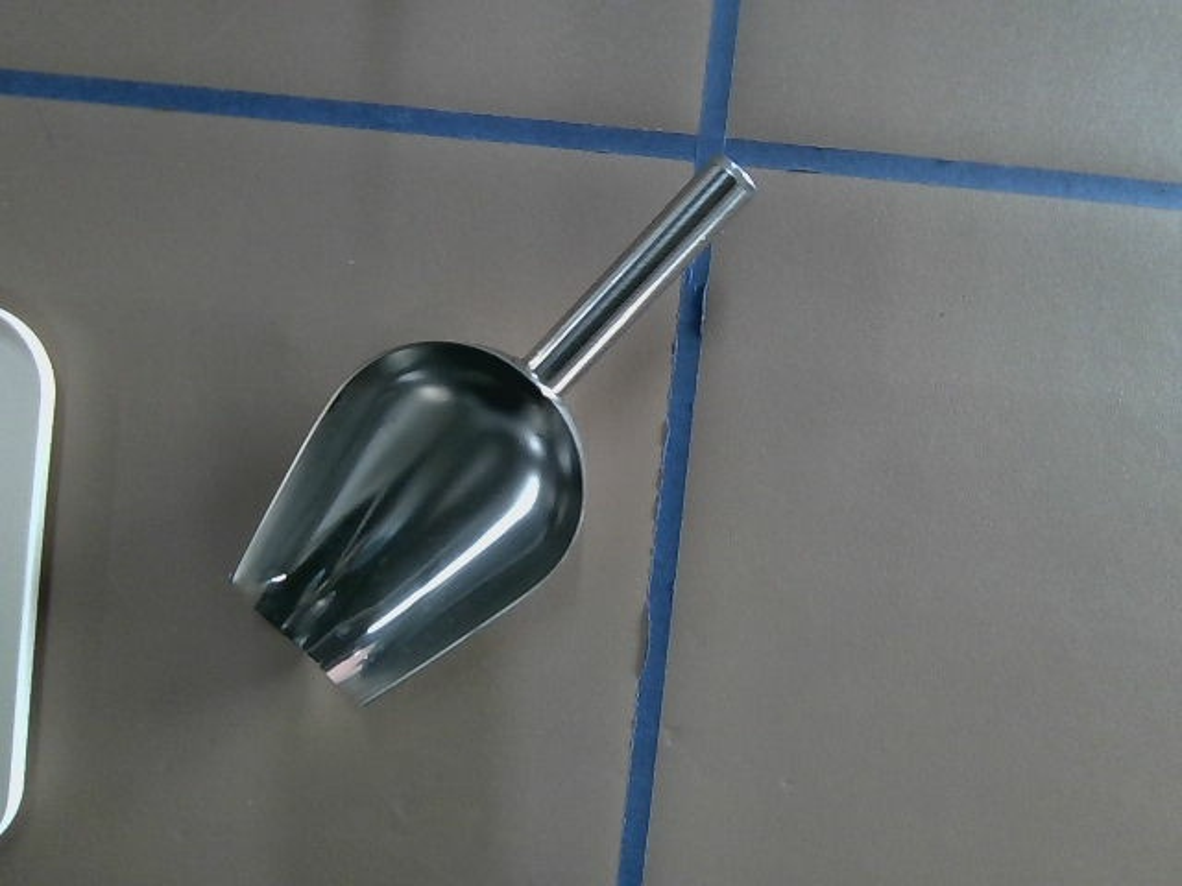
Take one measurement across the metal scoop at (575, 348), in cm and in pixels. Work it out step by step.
True span ≈ 23.4 cm
Edge pixels: (288, 636), (747, 177)
Span in pixels = √((747 − 288)² + (636 − 177)²) = 649 px
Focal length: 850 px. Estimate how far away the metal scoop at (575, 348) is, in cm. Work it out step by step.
Depth = focal length × true span ÷ span in pixels = 850 × 23.4 ÷ 649 = 30.6 cm
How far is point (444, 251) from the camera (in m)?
0.332
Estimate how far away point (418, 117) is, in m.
0.329
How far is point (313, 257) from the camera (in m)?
0.333
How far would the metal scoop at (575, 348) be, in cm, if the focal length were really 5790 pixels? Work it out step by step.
Depth = focal length × true span ÷ span in pixels = 5790 × 23.4 ÷ 649 = 208.8 cm
